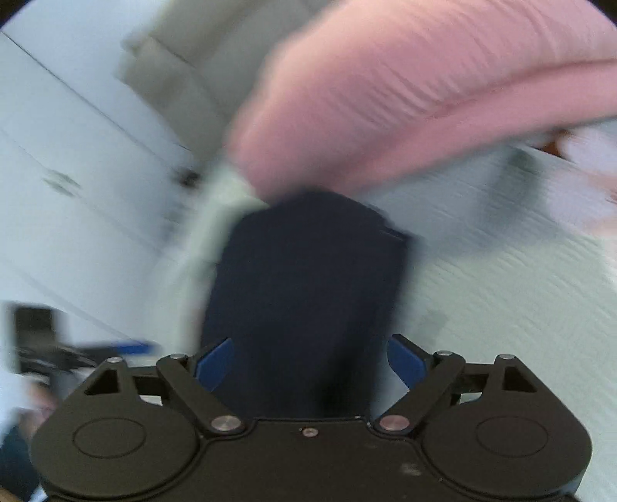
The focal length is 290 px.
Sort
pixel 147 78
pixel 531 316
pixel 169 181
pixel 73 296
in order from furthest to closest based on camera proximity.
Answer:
pixel 169 181, pixel 73 296, pixel 147 78, pixel 531 316

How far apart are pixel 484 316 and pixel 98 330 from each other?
1417 mm

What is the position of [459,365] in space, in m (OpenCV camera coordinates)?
(0.047, 0.031, 0.080)

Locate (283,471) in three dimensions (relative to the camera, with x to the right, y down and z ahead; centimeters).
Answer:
(-0.5, 3.6, 4.1)

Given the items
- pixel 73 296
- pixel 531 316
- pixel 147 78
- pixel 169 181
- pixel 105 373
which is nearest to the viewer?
pixel 105 373

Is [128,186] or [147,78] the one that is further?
[128,186]

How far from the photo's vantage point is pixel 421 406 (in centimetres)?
6.0

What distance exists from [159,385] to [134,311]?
4.444ft

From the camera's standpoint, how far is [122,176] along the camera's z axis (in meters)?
1.153

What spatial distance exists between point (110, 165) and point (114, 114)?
28.8cm

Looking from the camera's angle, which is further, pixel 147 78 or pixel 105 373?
pixel 147 78

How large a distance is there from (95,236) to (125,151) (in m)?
0.470

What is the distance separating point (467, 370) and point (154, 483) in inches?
3.65

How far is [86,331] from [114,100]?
3.725 ft

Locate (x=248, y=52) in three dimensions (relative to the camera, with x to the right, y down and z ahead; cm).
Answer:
(-18.2, -62.1, 63.0)

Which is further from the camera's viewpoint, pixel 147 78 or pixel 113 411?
pixel 147 78

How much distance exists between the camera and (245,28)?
0.563 meters

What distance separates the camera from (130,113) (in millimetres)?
1065

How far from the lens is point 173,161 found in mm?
1330

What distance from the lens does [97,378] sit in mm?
65

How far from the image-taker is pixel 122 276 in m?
1.135

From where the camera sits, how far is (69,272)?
0.953 meters

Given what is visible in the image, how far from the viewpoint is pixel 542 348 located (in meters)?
0.154
